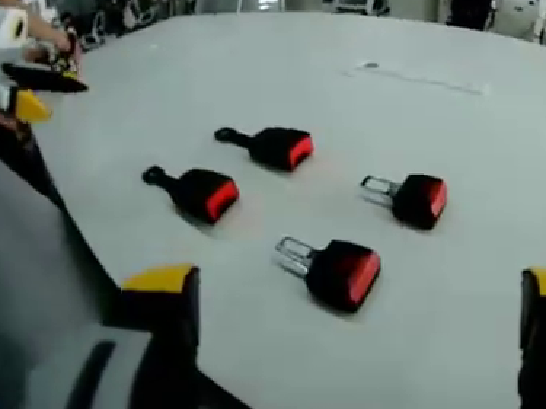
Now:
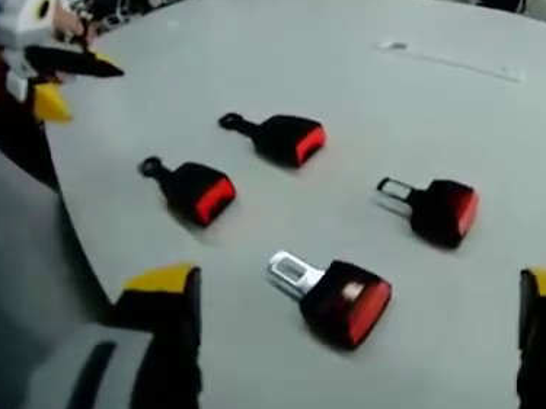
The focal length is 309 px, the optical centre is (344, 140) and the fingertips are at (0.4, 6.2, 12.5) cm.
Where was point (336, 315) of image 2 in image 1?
[338, 280]
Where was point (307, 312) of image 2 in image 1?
[311, 285]
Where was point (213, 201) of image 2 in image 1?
[219, 201]
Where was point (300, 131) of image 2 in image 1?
[291, 140]
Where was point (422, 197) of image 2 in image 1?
[400, 189]
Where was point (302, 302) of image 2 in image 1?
[305, 277]
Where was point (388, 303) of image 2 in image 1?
[379, 272]
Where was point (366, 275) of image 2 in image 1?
[360, 249]
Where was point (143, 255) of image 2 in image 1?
[153, 253]
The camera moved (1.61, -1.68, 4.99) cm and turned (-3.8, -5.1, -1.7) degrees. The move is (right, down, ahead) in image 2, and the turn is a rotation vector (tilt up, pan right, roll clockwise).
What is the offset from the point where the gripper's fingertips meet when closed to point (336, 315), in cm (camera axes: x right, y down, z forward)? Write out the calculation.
Match in image 1: (338, 280)
Lens distortion: too large to triangulate
Depth ≈ 16.6 cm
Right of the camera ≈ -0.5 cm
Down from the camera ≈ 10.7 cm
Offset = (right, down, depth) − fingertips = (-0.5, 10.7, 16.6) − (0.4, 6.2, 12.5) = (-0.9, 4.5, 4.1) cm
Would the fingertips close on that exact spot? no
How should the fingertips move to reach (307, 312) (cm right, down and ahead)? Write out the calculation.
Match in image 1: (311, 285)
Lens distortion: too large to triangulate
Depth ≈ 17.5 cm
Right of the camera ≈ -2.4 cm
Down from the camera ≈ 11.1 cm
Offset = (right, down, depth) − fingertips = (-2.4, 11.1, 17.5) − (0.4, 6.2, 12.5) = (-2.8, 4.9, 5.0) cm
Would the fingertips close on that exact spot? no
